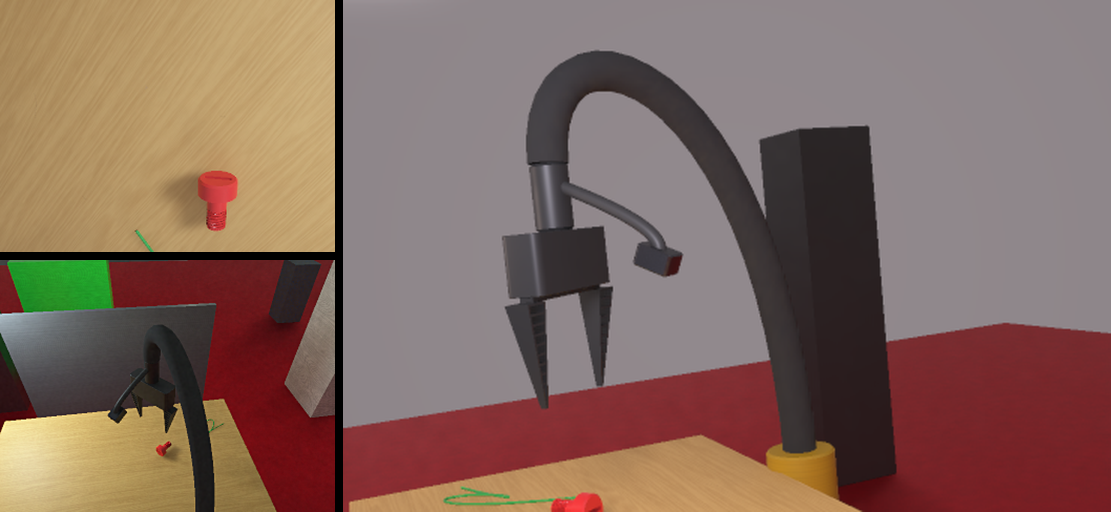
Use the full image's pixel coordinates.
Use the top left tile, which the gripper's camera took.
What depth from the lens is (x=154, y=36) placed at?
28.4 centimetres

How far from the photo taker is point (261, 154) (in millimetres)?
285

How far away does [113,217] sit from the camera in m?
0.347

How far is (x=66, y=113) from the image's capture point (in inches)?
12.83

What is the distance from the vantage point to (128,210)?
13.38 inches

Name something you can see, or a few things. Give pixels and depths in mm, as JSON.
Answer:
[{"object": "bolt", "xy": [217, 193], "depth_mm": 266}]
